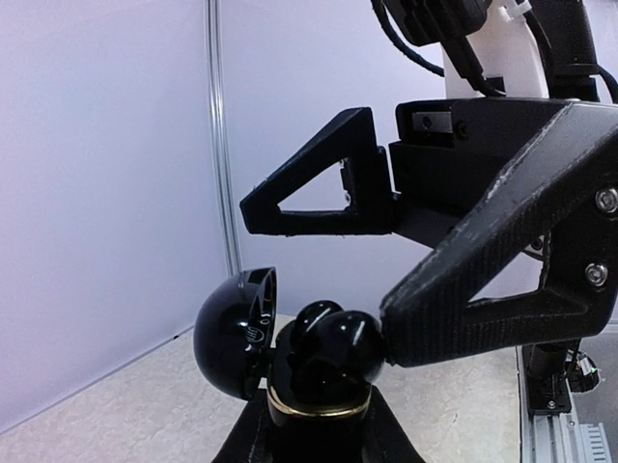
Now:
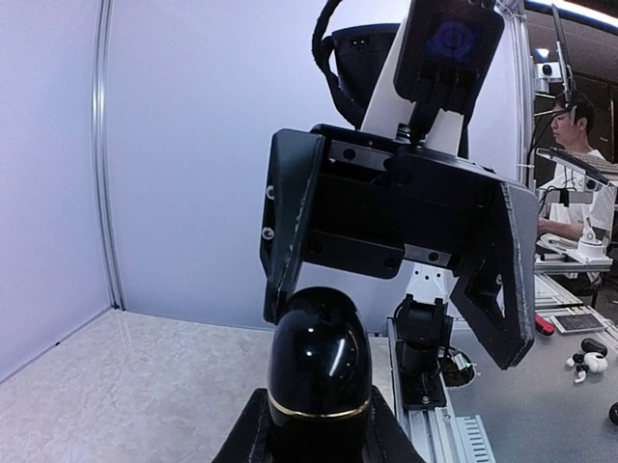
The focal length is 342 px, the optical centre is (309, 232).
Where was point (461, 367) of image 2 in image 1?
[586, 372]
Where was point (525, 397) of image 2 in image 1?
out of view
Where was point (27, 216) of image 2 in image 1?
[150, 214]
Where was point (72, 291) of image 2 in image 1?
[194, 287]
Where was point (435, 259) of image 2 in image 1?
moved
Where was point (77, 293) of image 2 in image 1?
[199, 289]
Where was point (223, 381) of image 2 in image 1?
hidden
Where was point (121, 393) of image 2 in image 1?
hidden
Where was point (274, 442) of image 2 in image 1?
on the gripper
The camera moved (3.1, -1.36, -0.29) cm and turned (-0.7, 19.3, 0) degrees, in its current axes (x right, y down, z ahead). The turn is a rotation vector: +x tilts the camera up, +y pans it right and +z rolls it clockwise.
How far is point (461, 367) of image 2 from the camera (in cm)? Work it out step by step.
In image 1: (586, 372)
Lens distortion: too large to triangulate
Depth: about 53.8 cm
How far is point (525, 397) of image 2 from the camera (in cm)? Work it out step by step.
In image 1: out of view, so can't triangulate
Depth: about 43.4 cm
